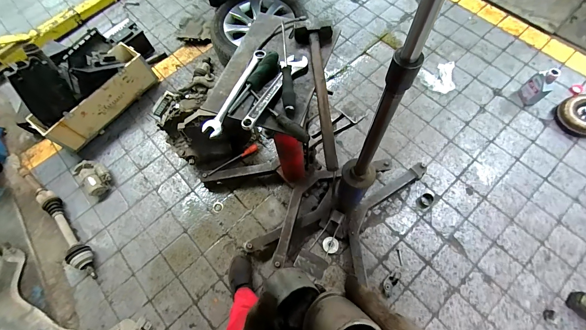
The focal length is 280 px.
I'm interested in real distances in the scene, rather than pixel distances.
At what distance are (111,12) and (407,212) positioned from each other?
238.5 cm

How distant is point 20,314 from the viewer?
1.270 metres

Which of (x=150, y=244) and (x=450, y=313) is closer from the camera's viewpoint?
(x=450, y=313)

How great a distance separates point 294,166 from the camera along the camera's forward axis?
1.222 m

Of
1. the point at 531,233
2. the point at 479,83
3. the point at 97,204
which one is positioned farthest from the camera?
the point at 479,83

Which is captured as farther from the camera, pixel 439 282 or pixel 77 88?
pixel 77 88

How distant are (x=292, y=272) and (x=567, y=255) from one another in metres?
1.604

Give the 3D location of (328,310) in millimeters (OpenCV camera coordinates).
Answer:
(37, 154, 295)

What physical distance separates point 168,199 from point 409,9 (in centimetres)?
191.5

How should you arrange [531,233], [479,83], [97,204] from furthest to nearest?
[479,83] → [97,204] → [531,233]

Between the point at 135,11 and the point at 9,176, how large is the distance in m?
1.332

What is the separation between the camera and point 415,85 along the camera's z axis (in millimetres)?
1605

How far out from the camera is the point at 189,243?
1391 mm

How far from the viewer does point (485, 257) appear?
1303 millimetres

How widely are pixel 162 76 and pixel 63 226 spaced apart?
1.025m

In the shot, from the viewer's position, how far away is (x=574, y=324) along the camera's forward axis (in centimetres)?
118.8

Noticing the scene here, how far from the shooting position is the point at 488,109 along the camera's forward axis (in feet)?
5.252

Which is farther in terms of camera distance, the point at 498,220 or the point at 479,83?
the point at 479,83

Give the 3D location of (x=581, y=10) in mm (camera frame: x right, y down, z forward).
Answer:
(1918, -1029, 1856)

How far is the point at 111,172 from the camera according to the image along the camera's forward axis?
1.536m

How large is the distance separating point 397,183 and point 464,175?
0.380 metres

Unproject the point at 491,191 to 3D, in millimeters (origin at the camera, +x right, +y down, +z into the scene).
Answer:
(1008, 135, 1417)

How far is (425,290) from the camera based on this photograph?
4.142 feet
